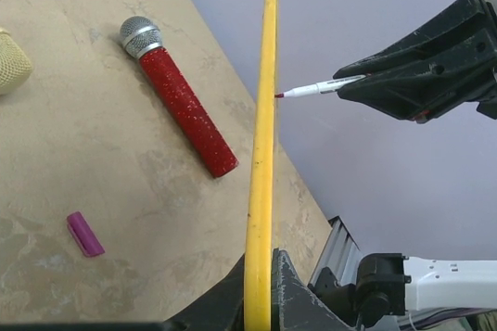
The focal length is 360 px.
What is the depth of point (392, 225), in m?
0.80
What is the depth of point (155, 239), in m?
0.38
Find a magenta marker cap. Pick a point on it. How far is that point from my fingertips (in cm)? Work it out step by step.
Where the fingertips would meet: at (268, 256), depth ~ 14.8 cm
Magenta marker cap: at (84, 234), depth ~ 30.5 cm
Forward = object depth - fingertip depth = 30.5 - 14.8 = 15.7 cm
Right of the fingertips ~ -16.5 cm
Down from the fingertips ~ 0.7 cm
Distance = sqrt(forward**2 + right**2 + down**2) = sqrt(15.7**2 + (-16.5)**2 + 0.7**2) = 22.8 cm
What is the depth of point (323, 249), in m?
0.71
